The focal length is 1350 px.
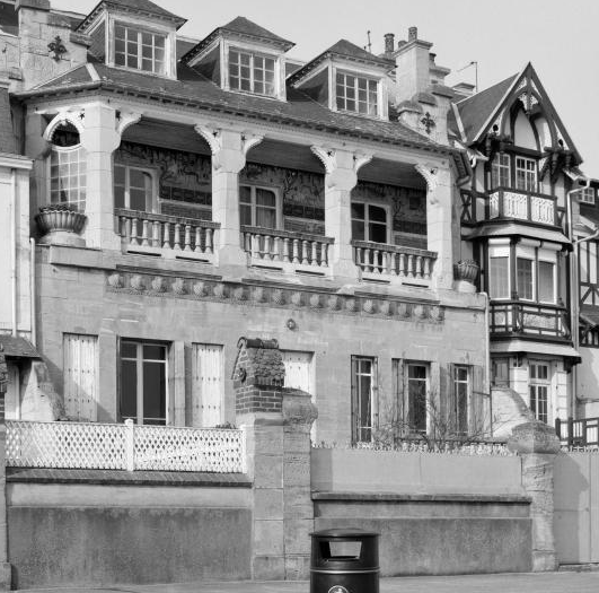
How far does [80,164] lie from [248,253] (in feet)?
12.7

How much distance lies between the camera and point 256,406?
19428mm

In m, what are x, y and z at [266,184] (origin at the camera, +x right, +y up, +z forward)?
(-0.73, 2.50, 30.31)

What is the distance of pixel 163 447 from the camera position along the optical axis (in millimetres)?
18896

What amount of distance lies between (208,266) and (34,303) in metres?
3.77

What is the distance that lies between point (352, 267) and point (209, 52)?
574cm

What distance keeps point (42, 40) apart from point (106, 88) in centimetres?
197

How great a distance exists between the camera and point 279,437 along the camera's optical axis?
19.6 meters

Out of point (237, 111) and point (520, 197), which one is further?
point (520, 197)

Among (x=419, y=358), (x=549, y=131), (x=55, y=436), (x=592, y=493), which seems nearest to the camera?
(x=55, y=436)

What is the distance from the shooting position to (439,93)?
103 ft

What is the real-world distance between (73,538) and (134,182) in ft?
40.3

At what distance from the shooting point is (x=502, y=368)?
1273 inches

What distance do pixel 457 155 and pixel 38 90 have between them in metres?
9.91

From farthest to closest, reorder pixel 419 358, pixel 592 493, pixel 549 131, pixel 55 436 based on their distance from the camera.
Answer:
pixel 549 131, pixel 419 358, pixel 592 493, pixel 55 436

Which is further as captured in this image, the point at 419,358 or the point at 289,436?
the point at 419,358

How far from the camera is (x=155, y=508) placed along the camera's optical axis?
18.5m

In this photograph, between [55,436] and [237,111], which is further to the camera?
[237,111]

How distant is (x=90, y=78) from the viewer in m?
26.3

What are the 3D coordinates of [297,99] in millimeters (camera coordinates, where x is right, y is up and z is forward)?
(-51, 4387, 30230)

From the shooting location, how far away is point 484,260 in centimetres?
3290

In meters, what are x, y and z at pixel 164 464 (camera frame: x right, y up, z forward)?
(-1.89, -2.34, 18.80)

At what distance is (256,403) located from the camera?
19.4 metres
